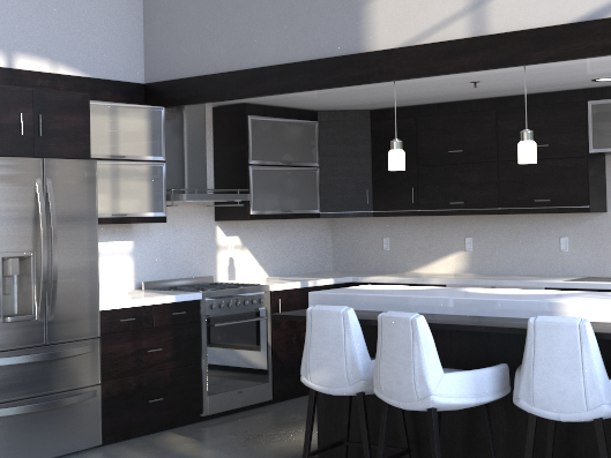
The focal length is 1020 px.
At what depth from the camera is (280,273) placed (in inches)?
345

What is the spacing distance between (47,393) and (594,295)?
309 centimetres

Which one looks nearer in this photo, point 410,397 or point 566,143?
point 410,397

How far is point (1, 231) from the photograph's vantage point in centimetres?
568

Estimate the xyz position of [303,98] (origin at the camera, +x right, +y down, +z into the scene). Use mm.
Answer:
(-18, -990, 7742)

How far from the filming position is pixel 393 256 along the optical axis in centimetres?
896

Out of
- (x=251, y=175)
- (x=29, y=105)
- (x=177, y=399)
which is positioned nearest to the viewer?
(x=29, y=105)

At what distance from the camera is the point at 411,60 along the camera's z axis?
6070 mm

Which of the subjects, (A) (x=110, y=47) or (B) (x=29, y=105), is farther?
(A) (x=110, y=47)

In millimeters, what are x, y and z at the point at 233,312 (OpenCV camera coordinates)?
(-509, 589, 7274)

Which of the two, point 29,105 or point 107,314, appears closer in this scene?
point 29,105

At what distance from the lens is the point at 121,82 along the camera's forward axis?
23.9ft

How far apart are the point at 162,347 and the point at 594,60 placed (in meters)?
3.25

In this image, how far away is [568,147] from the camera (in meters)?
7.62

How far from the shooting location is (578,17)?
5473 millimetres

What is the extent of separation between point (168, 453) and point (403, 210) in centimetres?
325

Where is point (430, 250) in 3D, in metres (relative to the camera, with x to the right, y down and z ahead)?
(1.06, 0.18, 8.74)

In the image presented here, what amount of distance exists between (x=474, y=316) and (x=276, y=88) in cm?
227

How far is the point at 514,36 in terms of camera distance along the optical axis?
18.6 ft

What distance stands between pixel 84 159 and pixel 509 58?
103 inches

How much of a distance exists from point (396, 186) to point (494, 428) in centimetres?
361

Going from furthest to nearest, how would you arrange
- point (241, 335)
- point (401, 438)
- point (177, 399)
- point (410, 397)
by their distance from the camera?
point (241, 335) > point (177, 399) > point (401, 438) > point (410, 397)

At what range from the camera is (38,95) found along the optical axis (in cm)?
597
